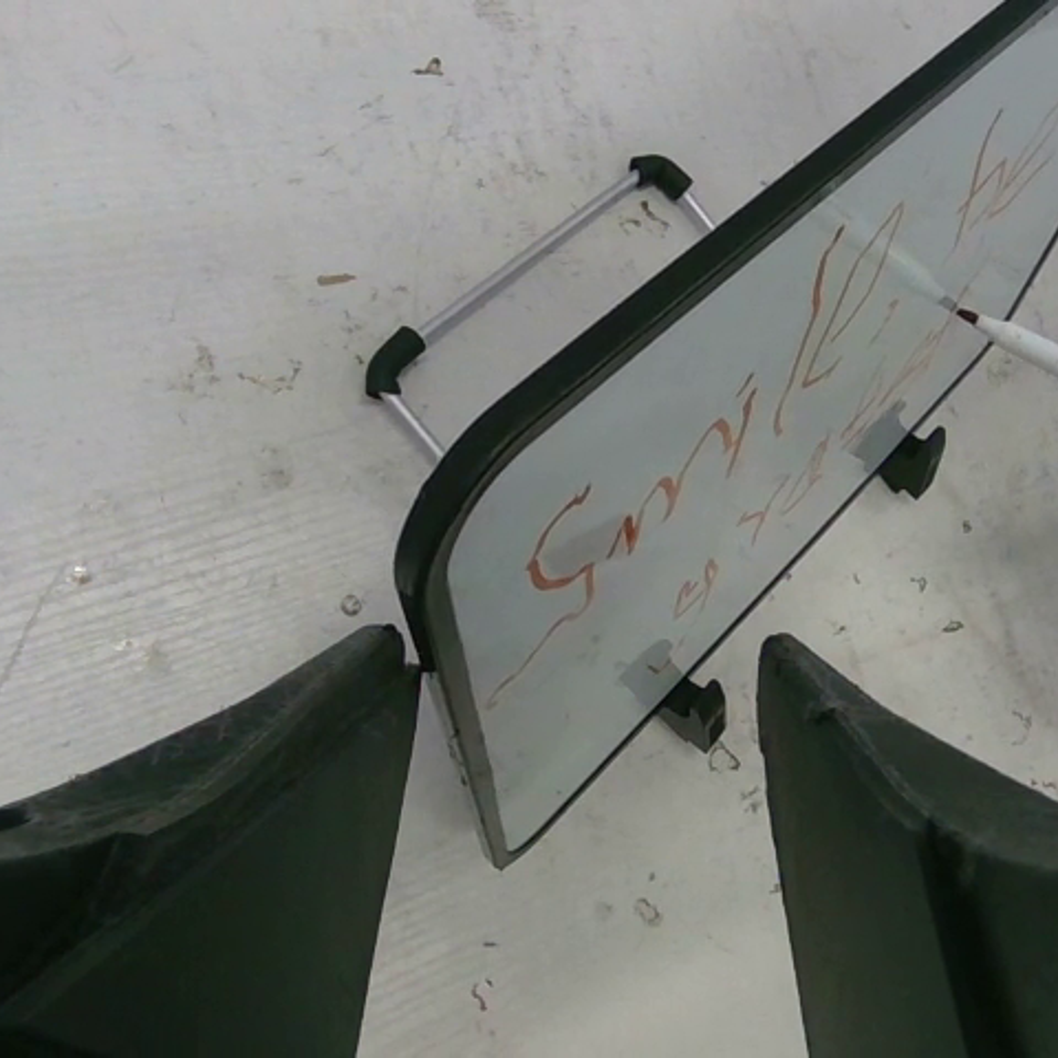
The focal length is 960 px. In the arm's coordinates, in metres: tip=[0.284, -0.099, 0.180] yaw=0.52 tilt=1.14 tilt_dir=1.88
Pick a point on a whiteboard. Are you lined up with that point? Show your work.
Whiteboard: pixel (627, 501)
Going straight down, the gripper lands at: (536, 658)
Gap right in the image ≈ 0.009 m
Gap up in the image ≈ 0.025 m
Image right, in the arm's axes = (cos(yaw), sin(yaw)) = (cos(0.52), sin(0.52)) = (0.868, 0.497)
Image up, in the arm's axes = (-sin(yaw), cos(yaw)) = (-0.497, 0.868)
Move = gap right × image right + gap up × image up = 0.009 × (0.868, 0.497) + 0.025 × (-0.497, 0.868) = (-0.005, 0.026) m
Target = tip + move = (0.284, -0.099) + (-0.005, 0.026) = (0.279, -0.073) m
Length of the move = √((-0.005)² + 0.026²) = 0.026 m
Lined up (within 0.02 m)? 0.026 ≥ 0.02, so no
